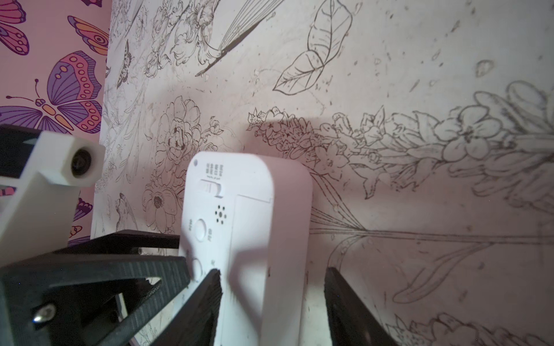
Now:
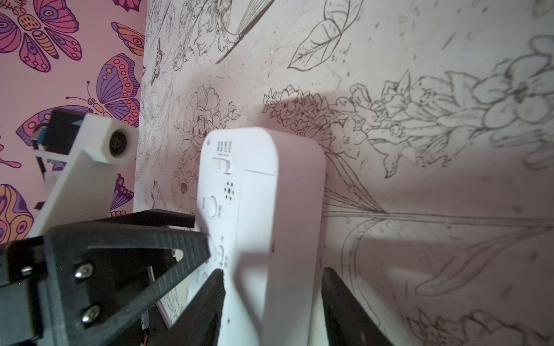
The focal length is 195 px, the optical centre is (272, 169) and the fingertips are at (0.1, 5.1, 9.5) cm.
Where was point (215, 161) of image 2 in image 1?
[204, 183]
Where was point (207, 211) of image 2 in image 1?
[194, 234]
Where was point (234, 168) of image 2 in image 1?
[225, 192]
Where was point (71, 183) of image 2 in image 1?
[23, 211]
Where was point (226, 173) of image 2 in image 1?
[216, 196]
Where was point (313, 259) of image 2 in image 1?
[302, 275]
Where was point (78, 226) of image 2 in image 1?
[37, 262]
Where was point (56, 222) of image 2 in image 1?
[8, 259]
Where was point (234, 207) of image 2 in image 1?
[227, 231]
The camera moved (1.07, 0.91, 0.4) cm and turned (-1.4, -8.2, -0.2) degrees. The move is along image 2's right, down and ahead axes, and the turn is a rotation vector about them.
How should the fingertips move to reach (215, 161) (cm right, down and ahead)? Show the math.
Same point in image 1: (204, 183)
Lens distortion: small
Corrected for the turn = (204, 183) rotated by (1.4, 8.2, 0.2) degrees = (234, 178)
Parallax in x = 234 - 215 = 19 px
Pixels from centre = 234 - 272 = -38 px
Depth = (focal length * move right - pixels from centre * move ahead) / parallax = (195 * 1.07 - (-38) * 0.4) / 19 = (208.65 - (-15.2)) / 19 = 223.85 / 19 = 11.8 cm
Right of the camera = (x - centre x) * depth / focal length = (215 - 272) * 11.8 / 195 = -3.4 cm
Down from the camera = (y - centre y) * depth / focal length = (161 - 169) * 11.8 / 195 = -0.5 cm
From the fingertips = (right, down, depth) - fingertips = (-3.4, -0.5, 11.8) - (0.1, 5.1, 9.5) = (-3.5, -5.6, 2.3) cm
Would the fingertips close on that exact spot? no
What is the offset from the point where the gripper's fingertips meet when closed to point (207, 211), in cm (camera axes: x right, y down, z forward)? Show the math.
Same point in image 1: (194, 234)
Lens distortion: small
Corrected for the turn = (194, 234) rotated by (1.4, 8.2, 0.2) degrees = (225, 226)
Parallax in x = 225 - 207 = 18 px
Pixels from centre = 225 - 272 = -47 px
Depth = (focal length * move right - pixels from centre * move ahead) / parallax = (195 * 1.07 - (-47) * 0.4) / 18 = (208.65 - (-18.8)) / 18 = 227.45 / 18 = 12.6 cm
Right of the camera = (x - centre x) * depth / focal length = (207 - 272) * 12.6 / 195 = -4.2 cm
Down from the camera = (y - centre y) * depth / focal length = (211 - 169) * 12.6 / 195 = 2.7 cm
From the fingertips = (right, down, depth) - fingertips = (-4.2, 2.7, 12.6) - (0.1, 5.1, 9.5) = (-4.3, -2.4, 3.1) cm
Would the fingertips close on that exact spot? no
